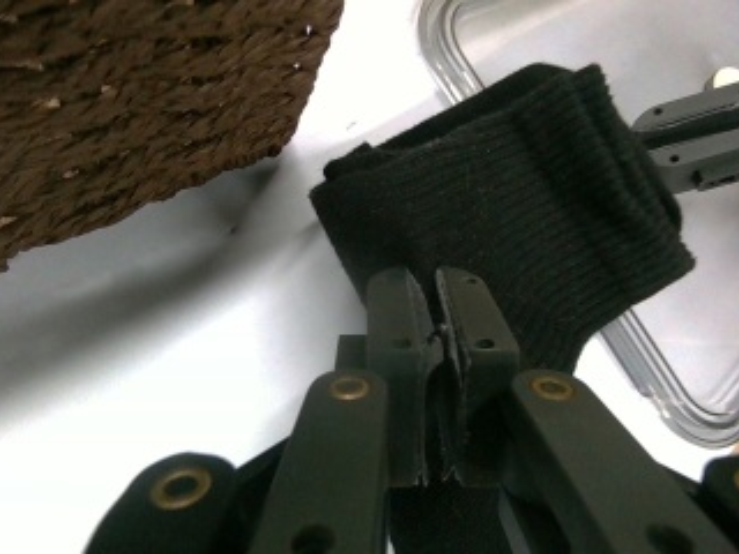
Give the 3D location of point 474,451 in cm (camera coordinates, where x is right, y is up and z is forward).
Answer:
(1.6, -2.7, 7.7)

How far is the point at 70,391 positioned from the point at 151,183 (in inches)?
2.08

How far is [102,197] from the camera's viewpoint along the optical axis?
0.11 m

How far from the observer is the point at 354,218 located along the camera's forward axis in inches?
4.20

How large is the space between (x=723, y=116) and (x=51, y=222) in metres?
0.21

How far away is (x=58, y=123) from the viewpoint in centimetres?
8.8

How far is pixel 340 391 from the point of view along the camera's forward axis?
0.07 meters

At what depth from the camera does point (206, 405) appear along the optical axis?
12.7 cm

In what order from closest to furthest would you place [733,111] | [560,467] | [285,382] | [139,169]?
[560,467] → [139,169] → [285,382] → [733,111]

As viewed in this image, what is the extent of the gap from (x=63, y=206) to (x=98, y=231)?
2.1 centimetres

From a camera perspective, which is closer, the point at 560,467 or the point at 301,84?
the point at 560,467

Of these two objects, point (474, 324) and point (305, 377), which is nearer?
point (474, 324)

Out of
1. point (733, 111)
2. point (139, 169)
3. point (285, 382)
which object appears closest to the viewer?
point (139, 169)

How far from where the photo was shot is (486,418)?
75 mm

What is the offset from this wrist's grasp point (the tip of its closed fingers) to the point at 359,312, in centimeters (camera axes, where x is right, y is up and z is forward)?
(-1.4, -0.4, 3.5)

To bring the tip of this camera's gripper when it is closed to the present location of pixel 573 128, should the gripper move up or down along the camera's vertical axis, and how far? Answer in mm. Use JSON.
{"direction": "up", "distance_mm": 47}

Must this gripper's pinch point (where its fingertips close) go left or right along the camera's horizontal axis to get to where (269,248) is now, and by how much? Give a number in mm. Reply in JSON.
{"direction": "left", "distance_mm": 40}

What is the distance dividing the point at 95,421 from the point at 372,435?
88 mm

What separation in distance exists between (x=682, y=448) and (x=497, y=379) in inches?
5.57

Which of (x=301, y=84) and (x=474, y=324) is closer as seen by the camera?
(x=474, y=324)

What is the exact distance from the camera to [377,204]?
10.6 cm

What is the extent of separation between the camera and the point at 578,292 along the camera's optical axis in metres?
0.14

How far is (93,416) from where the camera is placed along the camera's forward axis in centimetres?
11.8

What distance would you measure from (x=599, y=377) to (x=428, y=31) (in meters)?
0.14

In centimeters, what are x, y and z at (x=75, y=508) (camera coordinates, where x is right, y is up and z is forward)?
(-6.6, -5.2, 11.2)

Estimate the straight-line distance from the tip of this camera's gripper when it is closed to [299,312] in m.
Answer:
0.04

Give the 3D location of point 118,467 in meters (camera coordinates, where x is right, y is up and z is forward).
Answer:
(-0.059, -0.045, 0.117)
